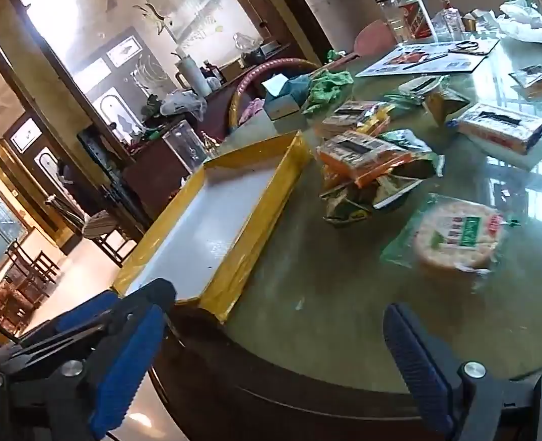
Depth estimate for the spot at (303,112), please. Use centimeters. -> 63.8 centimeters
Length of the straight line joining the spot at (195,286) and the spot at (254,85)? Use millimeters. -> 1546 millimeters
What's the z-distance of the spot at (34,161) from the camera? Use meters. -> 3.915 meters
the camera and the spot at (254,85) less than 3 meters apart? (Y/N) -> Y
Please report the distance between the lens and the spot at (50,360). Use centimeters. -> 8.1 centimeters
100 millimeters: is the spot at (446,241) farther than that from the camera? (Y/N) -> Y
